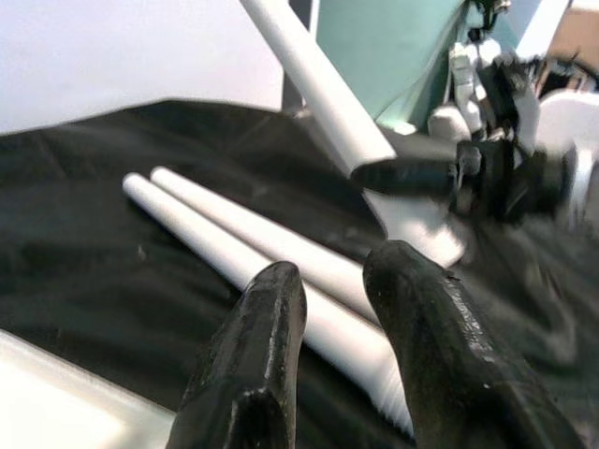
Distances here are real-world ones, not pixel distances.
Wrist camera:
Query: Tell me how far it is between pixel (52, 262) and pixel (241, 304). Roughly is fine.
Result: about 28 cm
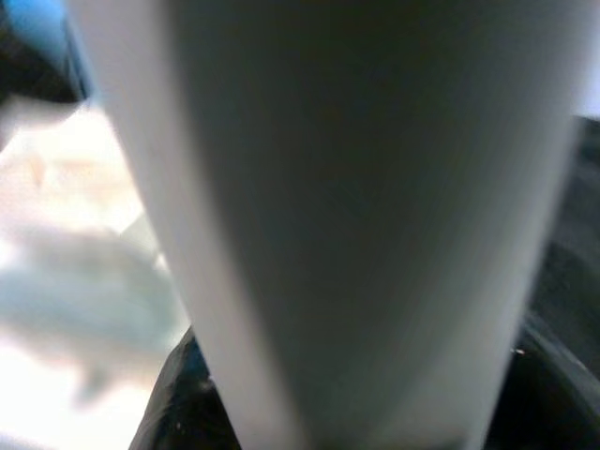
Query: Tell me how far it is between pixel (521, 383) and pixel (461, 123). Roughly is fine.
Result: about 5 cm
